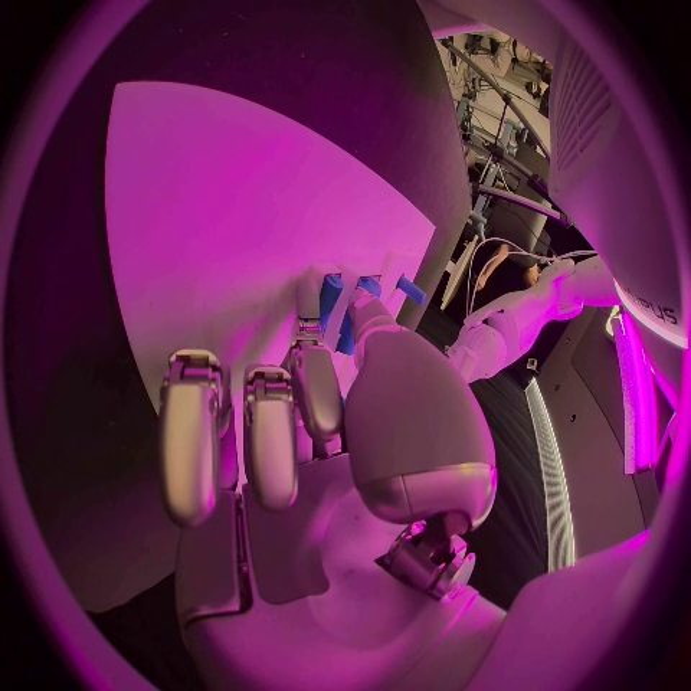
**Question:** I need to know which is nearer the camera, the spot at pixel <239, 252> or the spot at pixel <422, 284>.
**Answer:** the spot at pixel <239, 252>

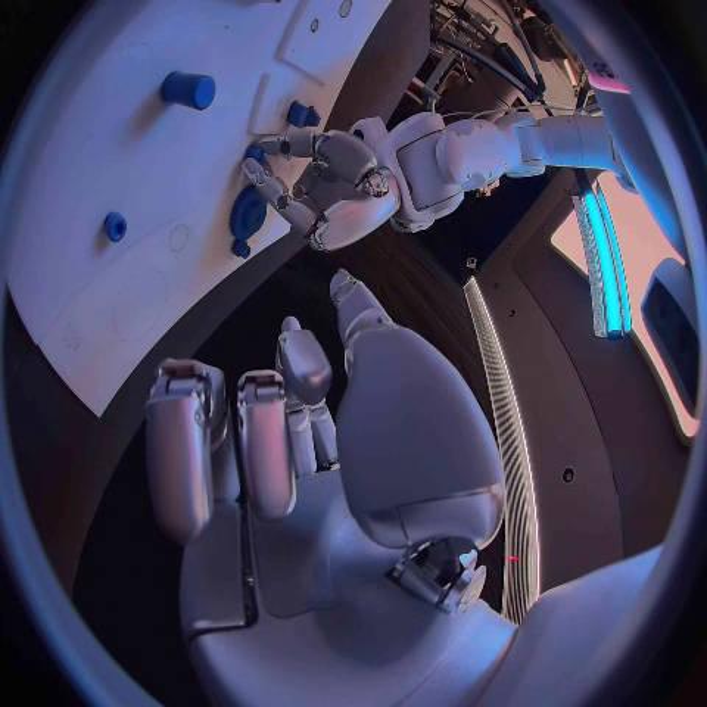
**Question:** I need to know which is nearer the camera, the spot at pixel <497, 421> or the spot at pixel <448, 299>.
**Answer:** the spot at pixel <497, 421>

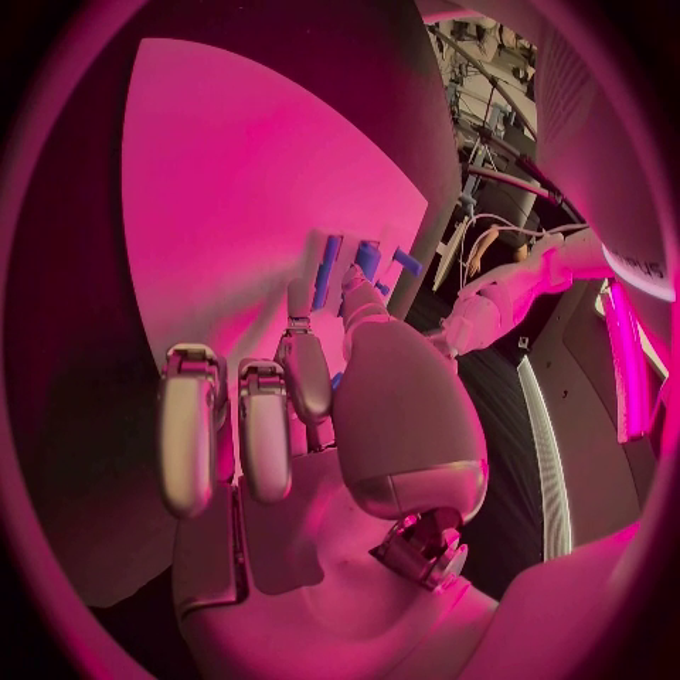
**Question:** I need to know which is nearer the camera, the spot at pixel <240, 235> or the spot at pixel <505, 323>.
**Answer:** the spot at pixel <240, 235>

